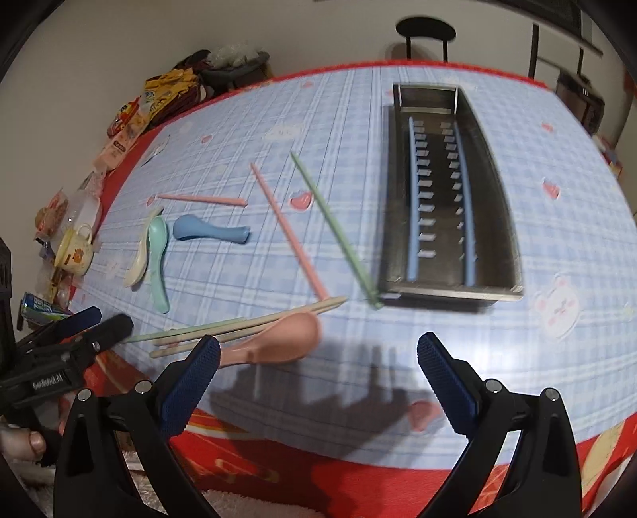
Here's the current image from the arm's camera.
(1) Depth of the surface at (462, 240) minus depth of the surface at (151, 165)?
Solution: -27.0 cm
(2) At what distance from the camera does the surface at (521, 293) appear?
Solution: 11.8 cm
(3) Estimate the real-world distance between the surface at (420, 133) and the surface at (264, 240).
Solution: 22.6 cm
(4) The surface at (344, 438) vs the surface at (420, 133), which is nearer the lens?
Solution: The surface at (344, 438)
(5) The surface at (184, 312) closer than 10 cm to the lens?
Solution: Nope
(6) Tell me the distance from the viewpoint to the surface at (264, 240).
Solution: 24.5 cm
